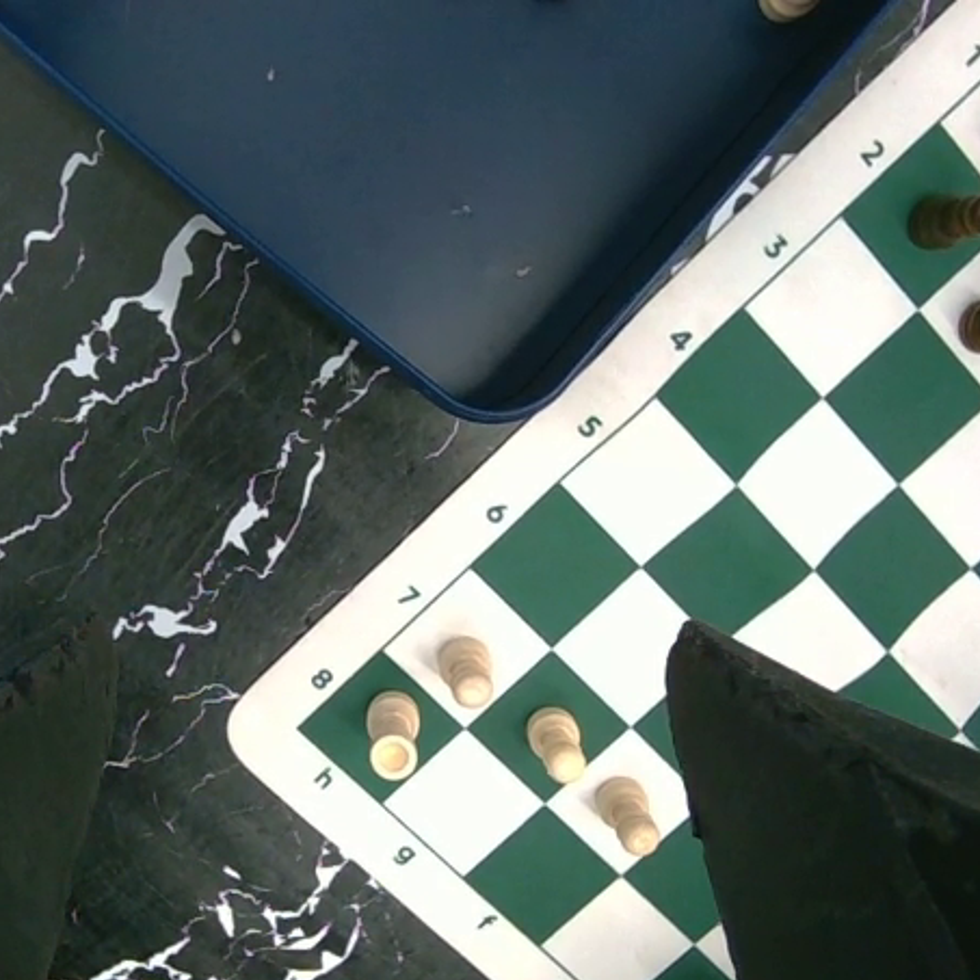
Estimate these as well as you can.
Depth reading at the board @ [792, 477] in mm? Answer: 281
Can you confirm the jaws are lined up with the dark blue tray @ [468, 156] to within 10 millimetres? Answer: no
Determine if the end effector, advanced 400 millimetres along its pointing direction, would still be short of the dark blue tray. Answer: no
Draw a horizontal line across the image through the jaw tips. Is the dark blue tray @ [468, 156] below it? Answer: no
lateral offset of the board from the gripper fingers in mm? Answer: right 120
